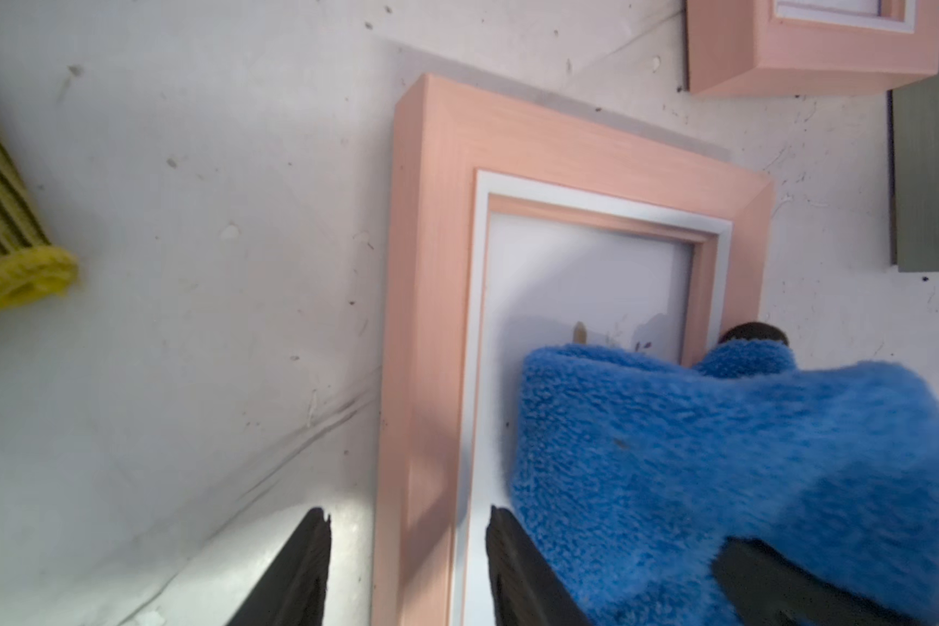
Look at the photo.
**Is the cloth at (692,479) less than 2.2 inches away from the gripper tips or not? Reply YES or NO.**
NO.

